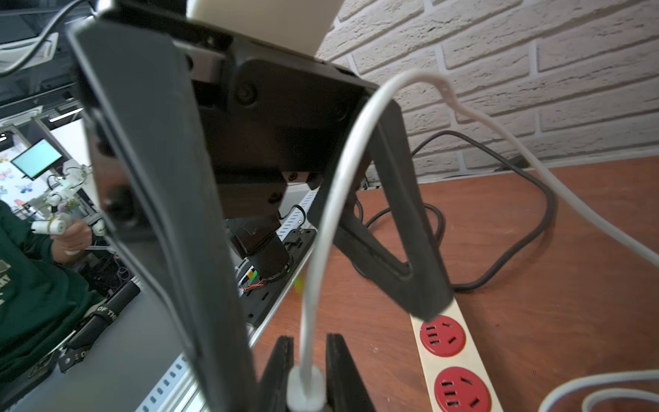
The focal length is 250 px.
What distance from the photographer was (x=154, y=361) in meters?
0.414

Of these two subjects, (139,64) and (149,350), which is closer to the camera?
(139,64)

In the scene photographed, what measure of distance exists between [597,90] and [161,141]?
1.766 feet

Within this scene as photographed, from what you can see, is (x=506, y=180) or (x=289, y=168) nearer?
(x=289, y=168)

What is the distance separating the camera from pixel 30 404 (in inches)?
19.36

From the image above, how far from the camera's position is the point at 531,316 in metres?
0.241

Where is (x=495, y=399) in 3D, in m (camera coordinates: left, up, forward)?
(-0.116, -0.127, 0.188)

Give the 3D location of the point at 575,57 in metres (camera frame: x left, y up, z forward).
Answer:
(-0.332, 0.188, 0.370)

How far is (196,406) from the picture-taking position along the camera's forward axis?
313 millimetres

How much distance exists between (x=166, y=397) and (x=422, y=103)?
1.987 feet

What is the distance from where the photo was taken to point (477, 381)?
0.200 metres

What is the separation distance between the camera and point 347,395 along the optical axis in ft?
0.201

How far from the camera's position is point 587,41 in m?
0.357

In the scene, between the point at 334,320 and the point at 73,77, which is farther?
the point at 334,320

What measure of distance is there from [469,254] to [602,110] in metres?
0.295

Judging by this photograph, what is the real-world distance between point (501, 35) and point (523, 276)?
12.79 inches

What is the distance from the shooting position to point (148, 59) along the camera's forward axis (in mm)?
62
